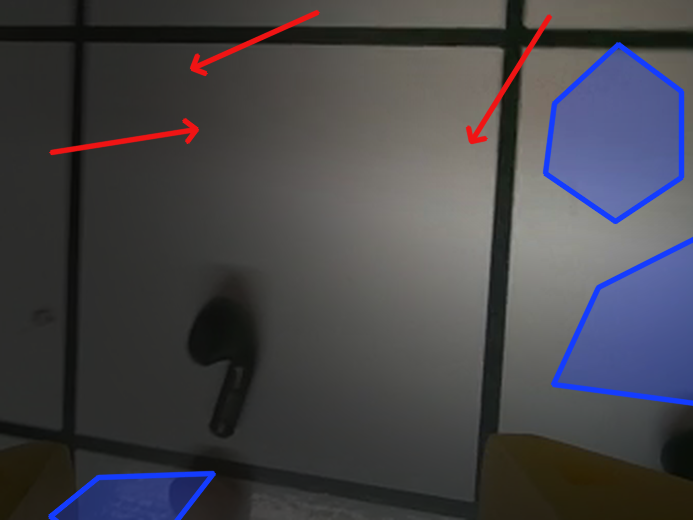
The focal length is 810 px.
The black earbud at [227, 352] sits 0.18 meters from the camera.
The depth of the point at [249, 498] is 0.19 meters.
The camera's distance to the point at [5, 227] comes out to 0.20 meters.
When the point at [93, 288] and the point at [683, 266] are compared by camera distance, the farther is the point at [93, 288].
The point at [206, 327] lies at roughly 0.18 meters from the camera.
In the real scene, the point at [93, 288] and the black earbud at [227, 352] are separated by 0.04 meters, point to point.
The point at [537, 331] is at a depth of 0.17 meters.
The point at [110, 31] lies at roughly 0.18 meters from the camera.
